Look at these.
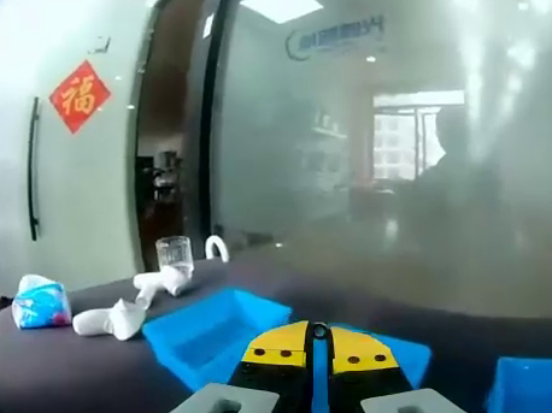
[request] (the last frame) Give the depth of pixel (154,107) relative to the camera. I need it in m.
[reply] 1.218
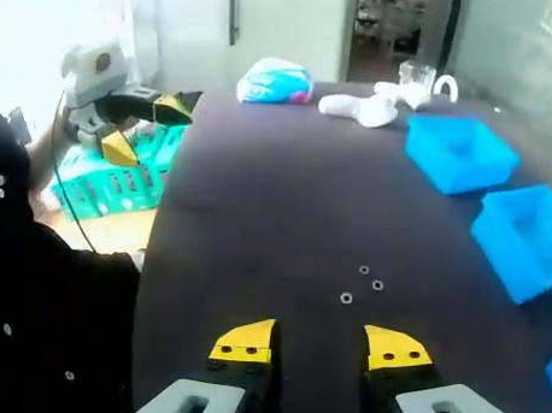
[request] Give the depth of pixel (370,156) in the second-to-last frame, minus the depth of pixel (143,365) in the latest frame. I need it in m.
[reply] 0.264
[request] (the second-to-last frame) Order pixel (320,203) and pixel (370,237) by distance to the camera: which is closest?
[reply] pixel (370,237)
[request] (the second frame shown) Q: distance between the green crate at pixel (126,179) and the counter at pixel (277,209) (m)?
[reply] 1.228
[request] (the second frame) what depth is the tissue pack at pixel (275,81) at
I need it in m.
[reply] 0.441
